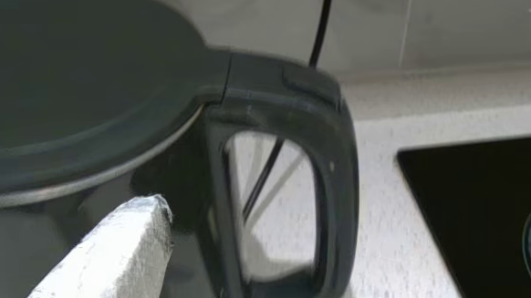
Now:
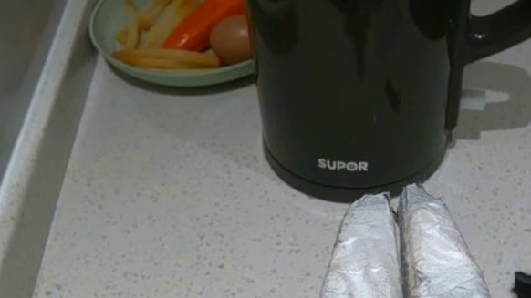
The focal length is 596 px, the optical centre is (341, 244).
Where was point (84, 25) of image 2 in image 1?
out of view
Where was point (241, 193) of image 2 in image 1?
out of view
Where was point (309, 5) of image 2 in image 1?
out of view
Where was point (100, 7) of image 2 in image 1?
out of view
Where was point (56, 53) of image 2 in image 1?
out of view
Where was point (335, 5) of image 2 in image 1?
out of view
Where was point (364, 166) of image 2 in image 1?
out of view
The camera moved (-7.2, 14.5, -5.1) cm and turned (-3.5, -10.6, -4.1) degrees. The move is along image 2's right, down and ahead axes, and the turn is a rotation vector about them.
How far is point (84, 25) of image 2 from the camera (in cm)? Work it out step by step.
In image 1: out of view, so can't triangulate
Estimated depth: about 51.5 cm
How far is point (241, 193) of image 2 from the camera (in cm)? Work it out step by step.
In image 1: out of view, so can't triangulate
Estimated depth: about 43.0 cm
